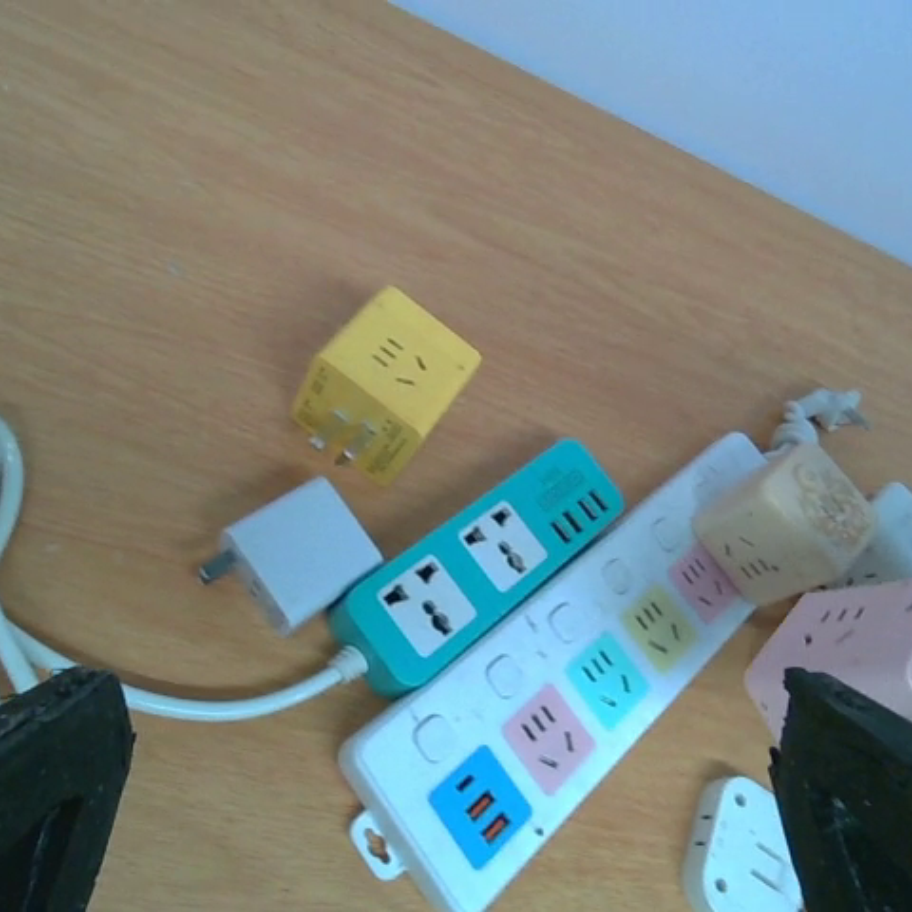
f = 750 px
Considering the yellow cube at (x=379, y=388) and the beige cube at (x=783, y=532), the object farther from the gripper's fingertips is the beige cube.
Horizontally, the white charger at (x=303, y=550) falls on this side of the gripper in the photo: left
the on-screen vertical direction for getting the yellow cube at (x=379, y=388) to the white charger is down
